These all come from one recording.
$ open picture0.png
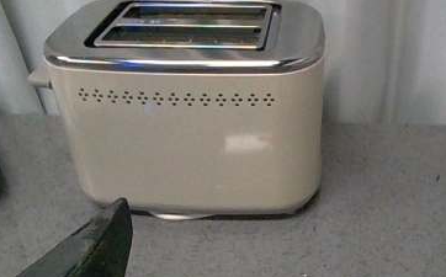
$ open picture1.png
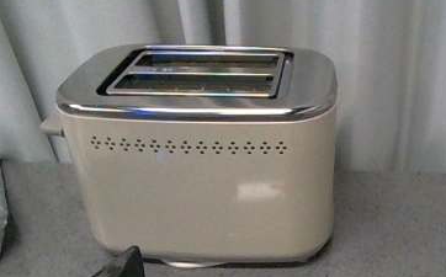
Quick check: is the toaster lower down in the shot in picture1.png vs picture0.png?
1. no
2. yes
2
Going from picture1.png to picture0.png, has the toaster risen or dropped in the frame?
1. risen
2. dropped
1
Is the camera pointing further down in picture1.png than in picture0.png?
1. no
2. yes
1
